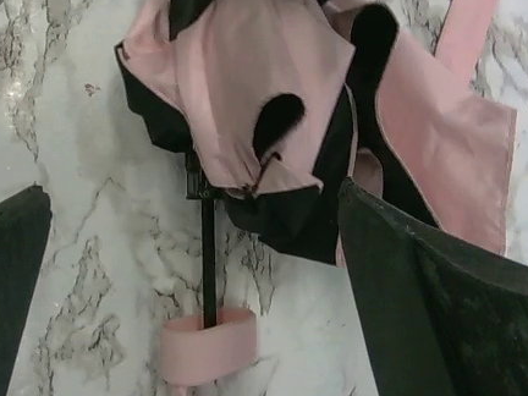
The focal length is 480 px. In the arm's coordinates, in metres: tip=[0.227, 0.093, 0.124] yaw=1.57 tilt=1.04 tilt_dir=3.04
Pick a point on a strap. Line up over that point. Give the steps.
Strap: pixel (473, 4)
Going straight down, the gripper lands at: (167, 205)
Error right in the picture ≈ 0.197 m
Error up in the picture ≈ 0.125 m
Picture right, in the arm's axes = (cos(yaw), sin(yaw)) = (cos(1.57), sin(1.57)) = (0.001, 1.000)
Picture up, in the arm's axes = (-sin(yaw), cos(yaw)) = (-1.000, 0.001)
Move = error right × picture right + error up × picture up = 0.197 × (0.001, 1.000) + 0.125 × (-1.000, 0.001) = (-0.125, 0.197) m
Target = tip + move = (0.227, 0.093) + (-0.125, 0.197) = (0.102, 0.290) m
Distance to move = √((-0.125)² + 0.197²) = 0.233 m
Lined up before the move (within 0.02 m)? 0.233 ≥ 0.02, so no
